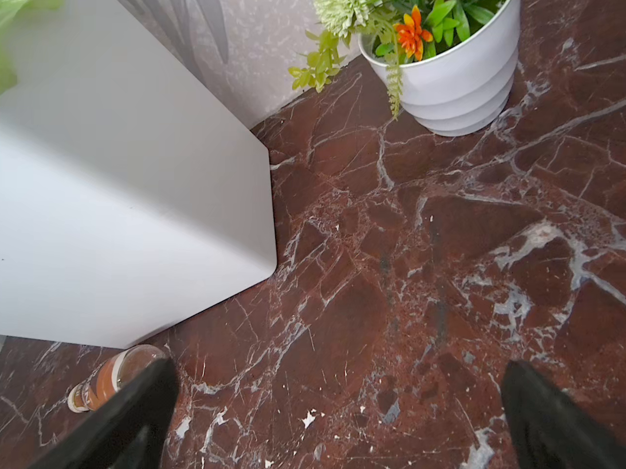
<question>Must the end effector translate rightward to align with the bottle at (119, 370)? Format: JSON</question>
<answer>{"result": false}</answer>
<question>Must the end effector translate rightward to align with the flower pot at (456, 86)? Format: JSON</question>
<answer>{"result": true}</answer>
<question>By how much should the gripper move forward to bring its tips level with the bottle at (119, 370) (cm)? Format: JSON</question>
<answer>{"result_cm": 16.4}</answer>
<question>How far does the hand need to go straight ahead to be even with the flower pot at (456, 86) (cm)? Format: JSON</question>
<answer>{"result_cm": 20.2}</answer>
